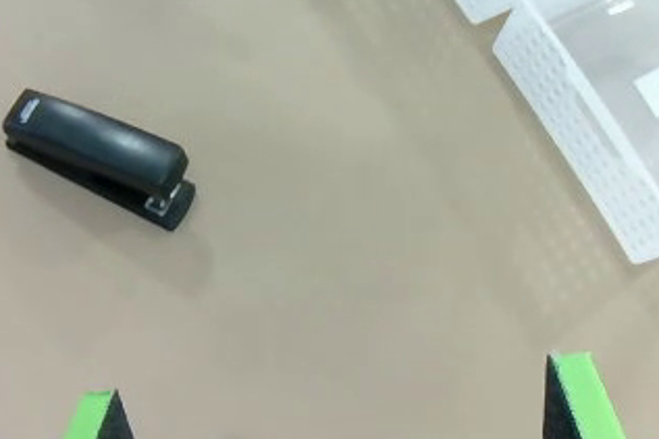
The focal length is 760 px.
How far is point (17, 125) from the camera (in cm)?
42.3
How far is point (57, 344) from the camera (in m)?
0.42
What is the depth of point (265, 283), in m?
0.45
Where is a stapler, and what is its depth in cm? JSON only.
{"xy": [98, 159], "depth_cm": 40.6}
